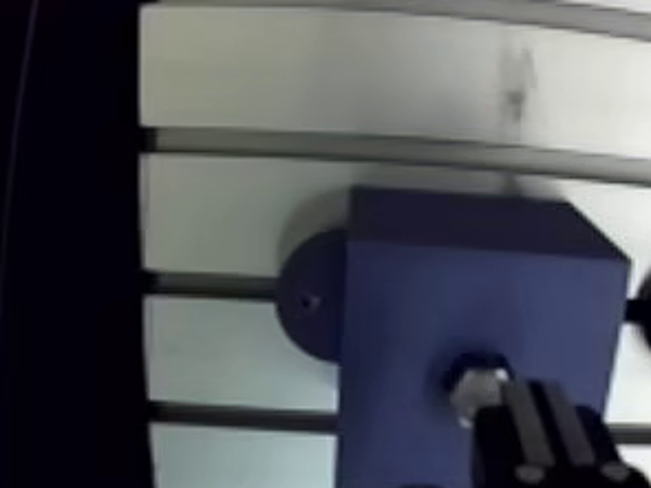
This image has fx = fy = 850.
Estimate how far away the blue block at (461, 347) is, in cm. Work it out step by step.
Physical size ≈ 7.2 cm
Opposite edges: (342, 340), (611, 357)
Size in the image = √((611 - 342)² + (357 - 340)²) = 270 px
Distance = focal length × physical size / size in the image = 850 × 7.2 / 270 = 22.7 cm
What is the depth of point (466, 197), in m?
0.270
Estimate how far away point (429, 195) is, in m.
0.265
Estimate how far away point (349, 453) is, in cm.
23.2
